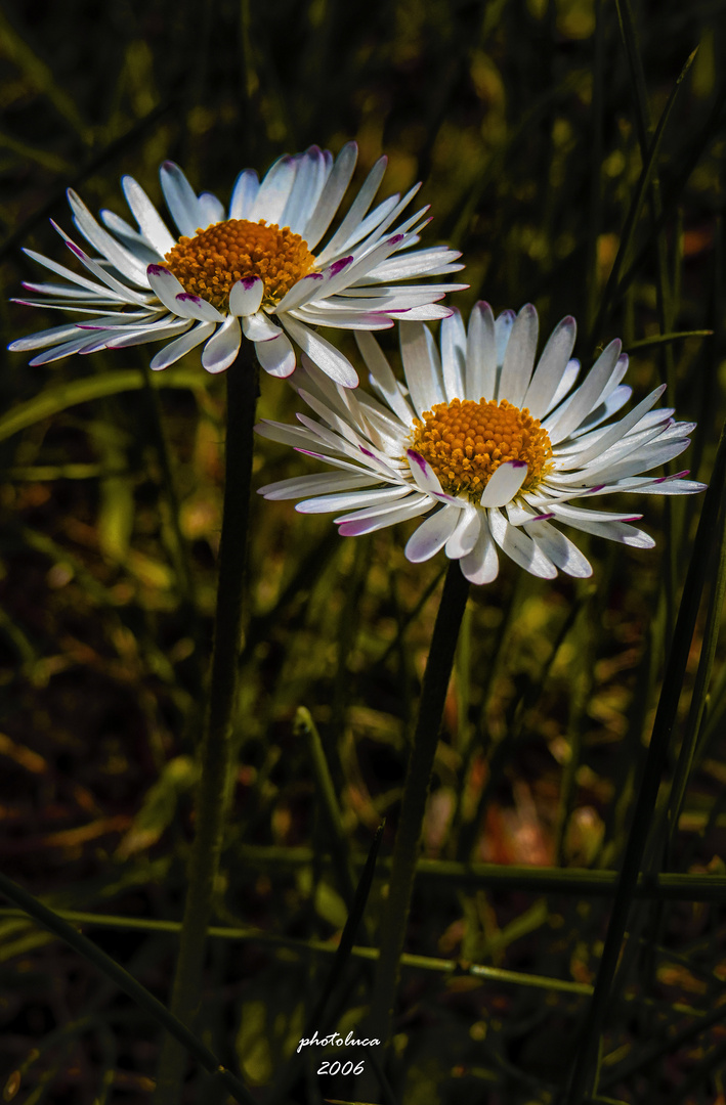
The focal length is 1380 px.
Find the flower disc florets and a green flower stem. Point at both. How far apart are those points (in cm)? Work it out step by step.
Flower disc florets: pixel (239, 260), depth ≈ 7.5 cm
Green flower stem: pixel (416, 799), depth ≈ 7.3 cm
Gap in the image plane ≈ 3.1 cm
Depth gap = 7.5 - 7.3 = 0.2 cm
Total distance = sqrt(gap in the image plane^2 + depth gap^2) = sqrt(3.1^2 + 0.2^2) = 3.1 cm
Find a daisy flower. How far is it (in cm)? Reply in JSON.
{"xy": [245, 268], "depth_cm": 7.5}
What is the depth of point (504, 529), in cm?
6.9
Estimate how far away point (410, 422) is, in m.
0.08
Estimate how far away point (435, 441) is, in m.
0.07
